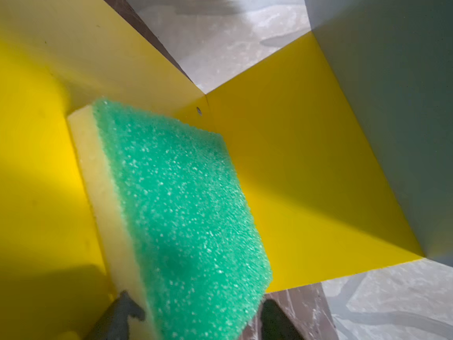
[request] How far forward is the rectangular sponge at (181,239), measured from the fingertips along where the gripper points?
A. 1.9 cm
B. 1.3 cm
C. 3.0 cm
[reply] C. 3.0 cm
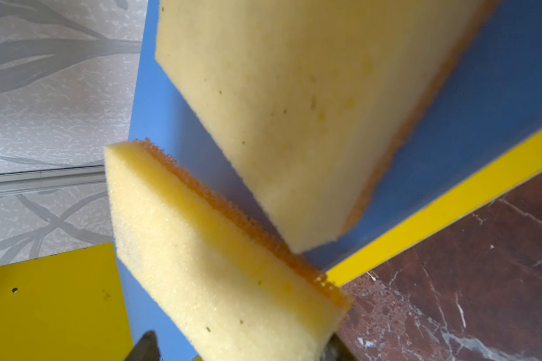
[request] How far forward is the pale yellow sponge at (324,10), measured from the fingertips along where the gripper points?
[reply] 0.7 cm.
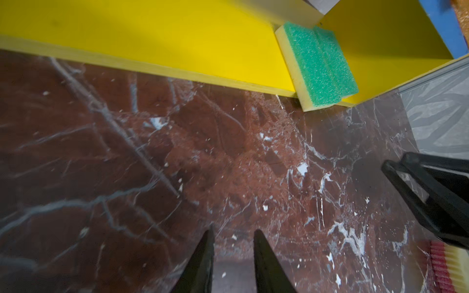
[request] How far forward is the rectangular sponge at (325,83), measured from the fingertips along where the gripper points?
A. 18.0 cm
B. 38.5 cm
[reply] A. 18.0 cm
